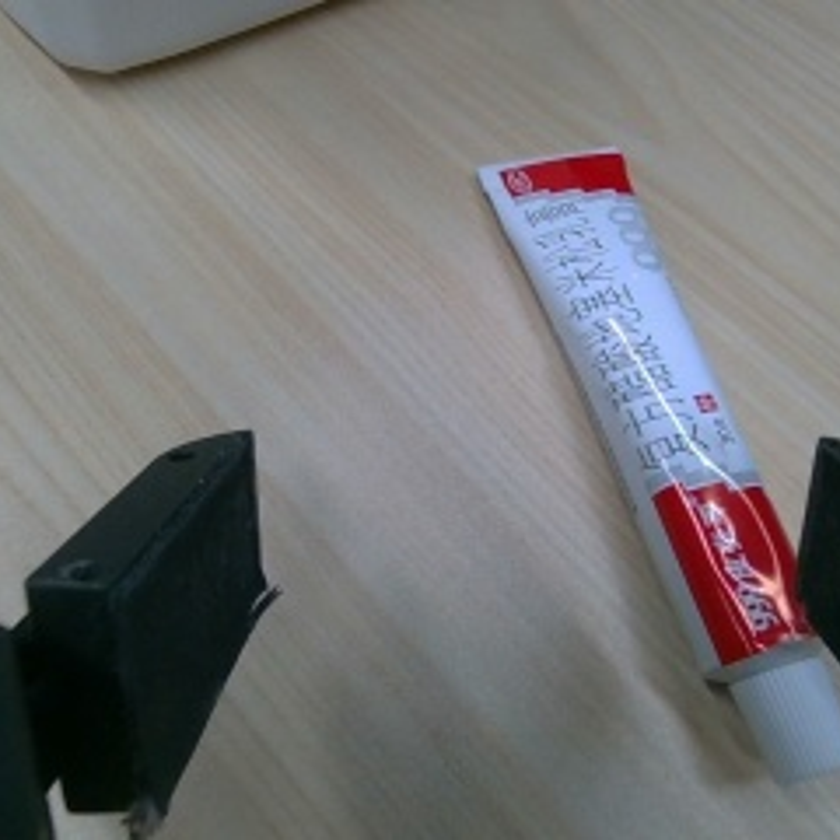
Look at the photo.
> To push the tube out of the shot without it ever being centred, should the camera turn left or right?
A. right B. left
B
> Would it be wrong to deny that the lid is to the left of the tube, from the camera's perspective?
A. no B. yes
A
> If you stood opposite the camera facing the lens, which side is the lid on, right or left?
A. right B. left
B
